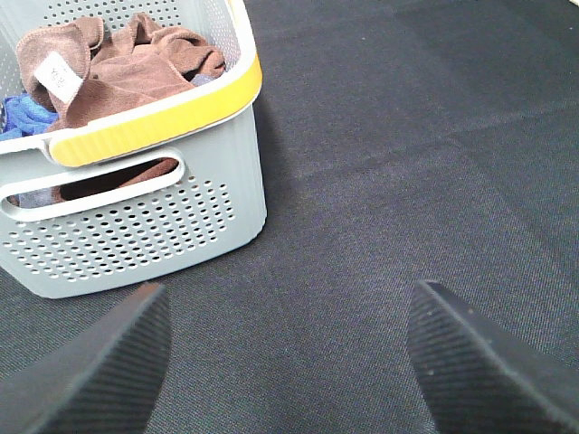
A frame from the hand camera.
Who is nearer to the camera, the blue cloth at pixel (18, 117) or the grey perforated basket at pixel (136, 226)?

the grey perforated basket

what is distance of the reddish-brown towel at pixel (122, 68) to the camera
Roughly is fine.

51 cm

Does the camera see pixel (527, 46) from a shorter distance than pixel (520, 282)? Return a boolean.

false

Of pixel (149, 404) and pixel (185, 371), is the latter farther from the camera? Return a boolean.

true

